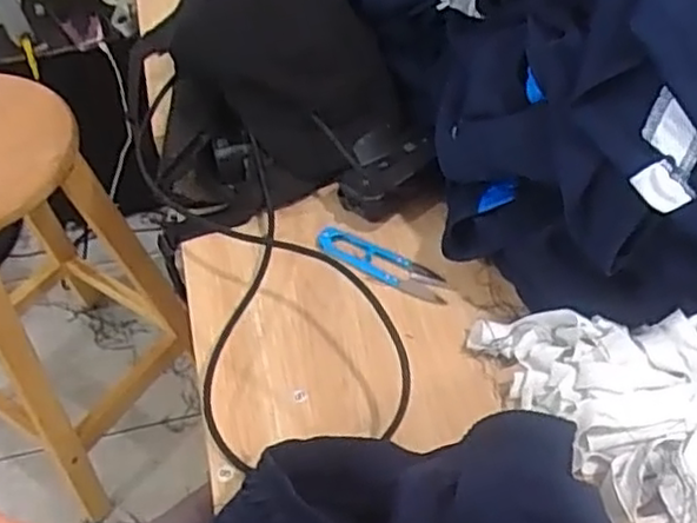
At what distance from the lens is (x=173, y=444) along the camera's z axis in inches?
54.11

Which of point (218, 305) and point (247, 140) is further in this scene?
point (247, 140)

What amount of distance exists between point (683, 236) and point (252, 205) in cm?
35.3

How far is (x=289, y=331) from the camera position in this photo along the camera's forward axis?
1.956 ft

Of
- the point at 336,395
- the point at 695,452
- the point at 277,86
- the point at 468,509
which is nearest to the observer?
the point at 468,509

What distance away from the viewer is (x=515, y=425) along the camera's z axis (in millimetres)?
459

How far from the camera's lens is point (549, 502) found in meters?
0.427

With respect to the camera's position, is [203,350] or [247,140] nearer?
[203,350]

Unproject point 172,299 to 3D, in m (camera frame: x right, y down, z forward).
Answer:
(-0.254, 0.055, 1.132)

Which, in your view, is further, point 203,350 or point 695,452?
point 203,350

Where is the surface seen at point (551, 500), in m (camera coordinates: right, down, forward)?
(0.114, 0.134, 0.428)

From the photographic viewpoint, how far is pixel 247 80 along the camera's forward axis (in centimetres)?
65.5

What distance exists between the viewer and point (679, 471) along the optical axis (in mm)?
481

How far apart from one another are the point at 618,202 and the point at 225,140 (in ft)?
1.148

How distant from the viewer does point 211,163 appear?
0.683 m

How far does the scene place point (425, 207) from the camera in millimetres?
664

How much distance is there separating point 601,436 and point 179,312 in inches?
29.78

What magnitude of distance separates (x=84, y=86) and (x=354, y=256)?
871 millimetres

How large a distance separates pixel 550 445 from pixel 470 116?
9.52 inches

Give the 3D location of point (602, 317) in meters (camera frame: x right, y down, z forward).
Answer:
(0.182, 0.040, 0.544)

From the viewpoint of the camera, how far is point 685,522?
1.568 feet

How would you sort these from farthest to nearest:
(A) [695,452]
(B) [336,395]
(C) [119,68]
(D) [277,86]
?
(C) [119,68] → (D) [277,86] → (B) [336,395] → (A) [695,452]

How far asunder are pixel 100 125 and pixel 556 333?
102.0 centimetres
